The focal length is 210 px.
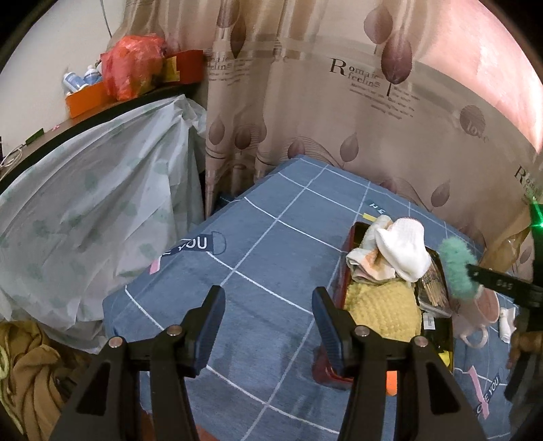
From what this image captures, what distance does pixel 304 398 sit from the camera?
16.5 centimetres

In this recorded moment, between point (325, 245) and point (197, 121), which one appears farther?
point (197, 121)

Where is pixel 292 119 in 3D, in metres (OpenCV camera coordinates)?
(0.067, -0.310, 0.505)

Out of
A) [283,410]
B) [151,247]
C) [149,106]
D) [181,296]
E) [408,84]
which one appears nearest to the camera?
[283,410]

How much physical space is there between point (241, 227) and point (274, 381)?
22.9 cm

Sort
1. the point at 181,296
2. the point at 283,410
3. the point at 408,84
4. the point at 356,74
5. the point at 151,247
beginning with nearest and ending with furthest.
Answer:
the point at 283,410 → the point at 181,296 → the point at 408,84 → the point at 356,74 → the point at 151,247

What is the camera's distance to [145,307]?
0.712 ft

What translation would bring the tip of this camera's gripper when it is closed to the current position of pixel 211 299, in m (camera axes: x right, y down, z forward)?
(-0.028, -0.001, -0.031)

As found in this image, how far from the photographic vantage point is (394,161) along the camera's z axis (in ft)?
1.42

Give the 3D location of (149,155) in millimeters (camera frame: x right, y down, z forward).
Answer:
(-355, -234, 519)

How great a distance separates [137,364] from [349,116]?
563mm

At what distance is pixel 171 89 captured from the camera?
1.627 feet

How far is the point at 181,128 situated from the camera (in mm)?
553

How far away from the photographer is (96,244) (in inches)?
18.97

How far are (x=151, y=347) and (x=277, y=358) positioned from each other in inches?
6.87

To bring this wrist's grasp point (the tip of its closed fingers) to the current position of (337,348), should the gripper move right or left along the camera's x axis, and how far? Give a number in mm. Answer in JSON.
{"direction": "right", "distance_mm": 28}

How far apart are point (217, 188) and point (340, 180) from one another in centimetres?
41.3

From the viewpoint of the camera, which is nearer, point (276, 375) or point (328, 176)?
point (276, 375)

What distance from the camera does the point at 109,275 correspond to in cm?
52.8

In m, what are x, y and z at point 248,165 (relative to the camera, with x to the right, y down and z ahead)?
(-0.069, -0.241, 0.711)

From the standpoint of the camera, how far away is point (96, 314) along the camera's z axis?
49.3 cm

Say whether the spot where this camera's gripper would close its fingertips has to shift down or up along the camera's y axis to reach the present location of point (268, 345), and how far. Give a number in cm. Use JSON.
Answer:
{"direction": "down", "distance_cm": 9.0}

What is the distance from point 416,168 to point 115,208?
2.780 feet

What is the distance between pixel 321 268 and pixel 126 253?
595mm

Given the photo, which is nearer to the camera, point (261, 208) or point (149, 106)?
point (261, 208)

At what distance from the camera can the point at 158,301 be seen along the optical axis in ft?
0.75

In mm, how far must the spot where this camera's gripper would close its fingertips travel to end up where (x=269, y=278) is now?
147
